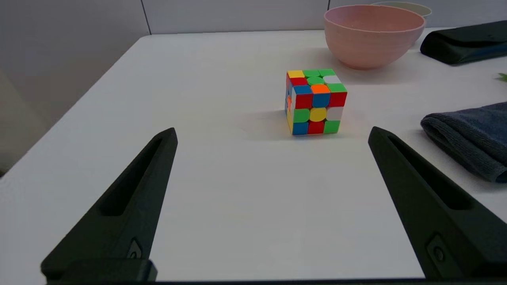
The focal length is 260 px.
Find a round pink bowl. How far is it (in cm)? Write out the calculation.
Location: (365, 33)
Edge pixels: (325, 37), (418, 37)
Span in pixels = 418 - 325 = 93 px
Real span ~ 13.0 cm
Distance = focal length * real span / span in pixels = 260 * 13.0 / 93 = 36.3 cm
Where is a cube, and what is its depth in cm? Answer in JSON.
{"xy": [315, 93], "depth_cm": 26.4}
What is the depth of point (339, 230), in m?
0.21
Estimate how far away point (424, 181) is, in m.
0.08
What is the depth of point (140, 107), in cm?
35.7
